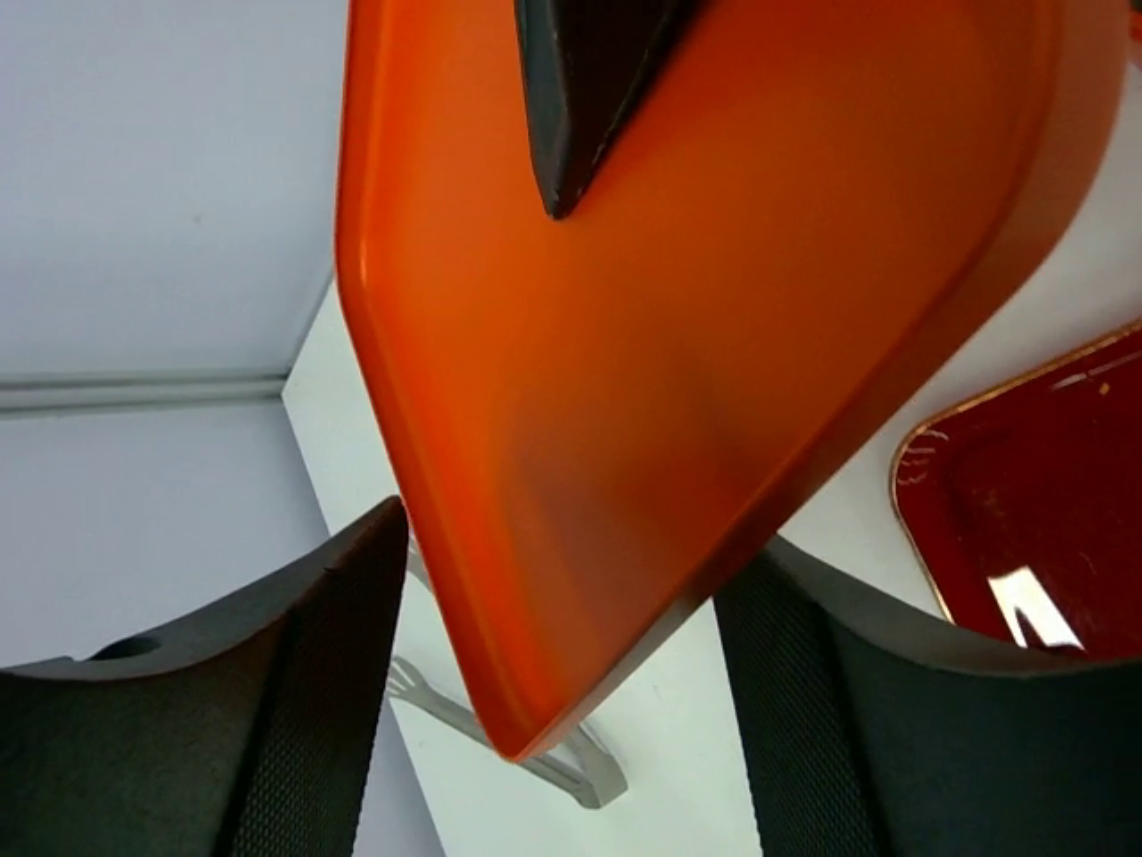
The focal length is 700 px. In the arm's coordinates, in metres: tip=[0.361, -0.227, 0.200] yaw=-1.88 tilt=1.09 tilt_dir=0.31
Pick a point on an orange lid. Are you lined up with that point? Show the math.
Orange lid: pixel (616, 388)
Spot straight below the gripper: (560, 517)
Offset right in the picture ≈ 0.023 m
Offset up in the picture ≈ 0.027 m
Picture right, in the arm's axes = (cos(yaw), sin(yaw)) = (cos(-1.88), sin(-1.88)) = (-0.304, -0.953)
Picture up, in the arm's axes = (-sin(yaw), cos(yaw)) = (0.953, -0.304)
Move = offset right × picture right + offset up × picture up = 0.023 × (-0.304, -0.953) + 0.027 × (0.953, -0.304) = (0.019, -0.030) m
Goal = tip + move = (0.361, -0.227) + (0.019, -0.030) = (0.380, -0.257) m
Length of the move = √(0.019² + (-0.030)²) = 0.036 m
Lined up (within 0.02 m)? 0.036 ≥ 0.02, so no
